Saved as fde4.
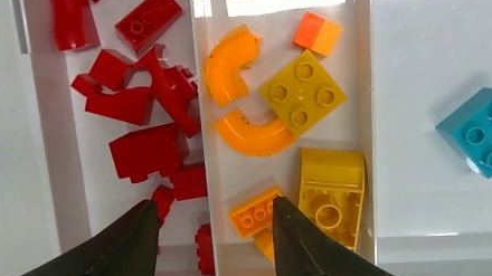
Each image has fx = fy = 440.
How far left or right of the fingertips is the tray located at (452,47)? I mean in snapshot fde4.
I'd say 119 mm to the right.

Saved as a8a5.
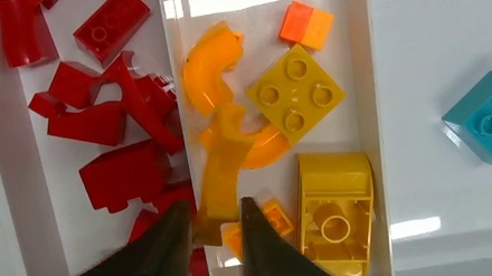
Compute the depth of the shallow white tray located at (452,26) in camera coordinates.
Around 201 mm.

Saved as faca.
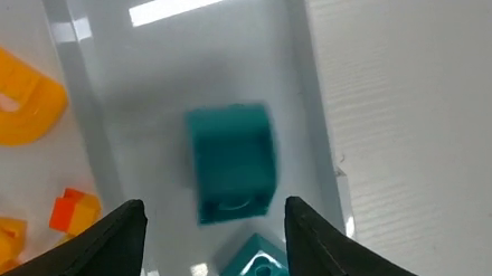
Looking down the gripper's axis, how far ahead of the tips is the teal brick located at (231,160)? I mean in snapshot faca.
That'd be 39 mm.

